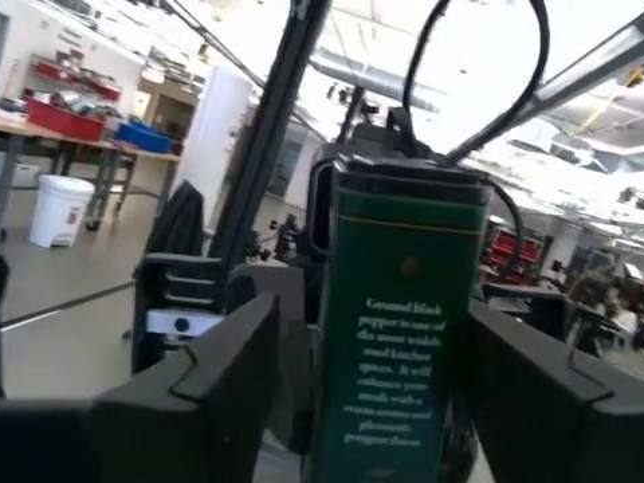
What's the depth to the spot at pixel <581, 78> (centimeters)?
roughly 299.1 cm
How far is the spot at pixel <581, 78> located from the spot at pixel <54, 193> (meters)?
roughly 4.186 m
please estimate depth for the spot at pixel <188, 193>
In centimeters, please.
roughly 254.7 cm
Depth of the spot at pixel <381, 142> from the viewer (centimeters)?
roughly 26.1 cm
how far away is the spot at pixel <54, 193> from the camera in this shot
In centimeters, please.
roughly 366.2 cm
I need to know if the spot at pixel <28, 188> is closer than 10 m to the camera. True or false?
true
